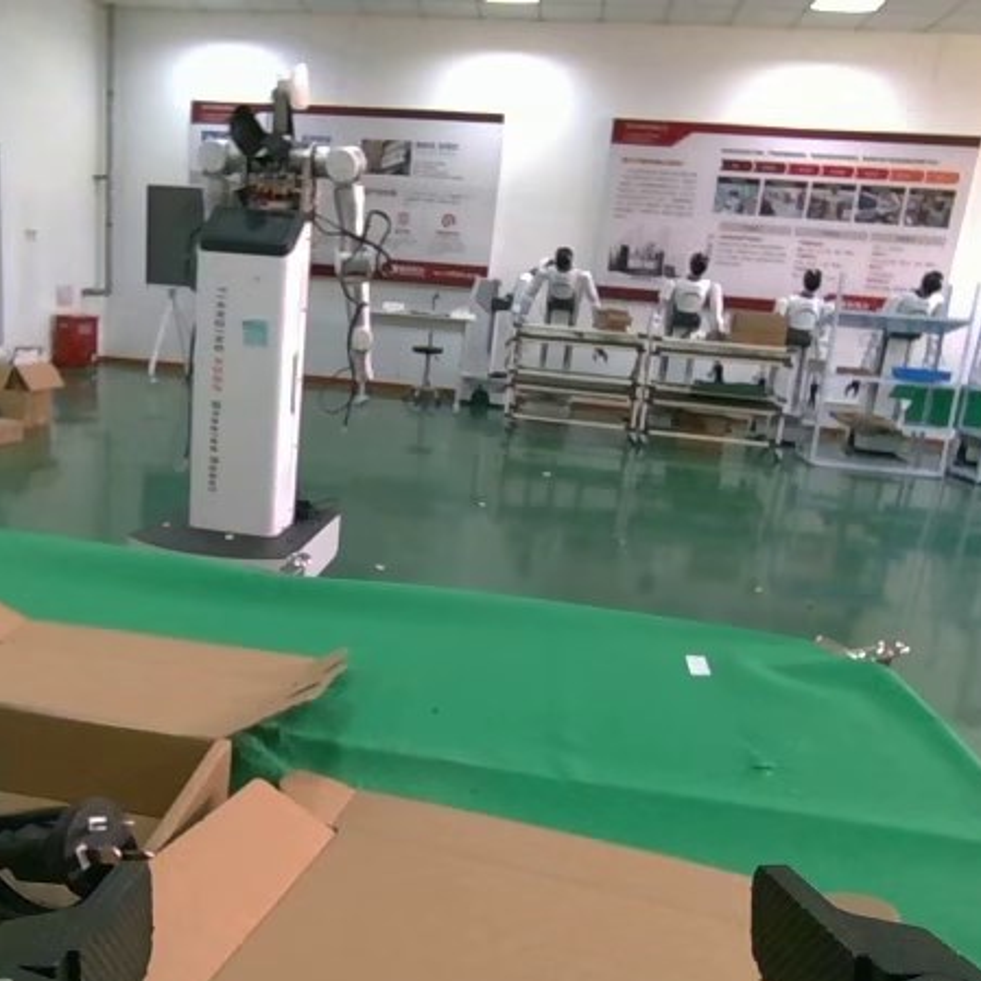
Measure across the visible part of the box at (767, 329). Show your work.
Actual size ≈ 35.2 cm
Edge pixels: (731, 325), (788, 332)
Apparent size = √((788 - 731)² + (332 - 325)²) = 57 px
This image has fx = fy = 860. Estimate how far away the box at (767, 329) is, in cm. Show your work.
Distance from the camera = focal length · actual size / apparent size = 860 · 35.2 / 57 = 531.1 cm
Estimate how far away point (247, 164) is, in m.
2.507
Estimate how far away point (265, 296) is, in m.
2.438
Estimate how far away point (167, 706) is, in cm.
51.9
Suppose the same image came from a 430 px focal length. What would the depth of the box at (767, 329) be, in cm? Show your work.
Distance from the camera = focal length · actual size / apparent size = 430 · 35.2 / 57 = 265.5 cm
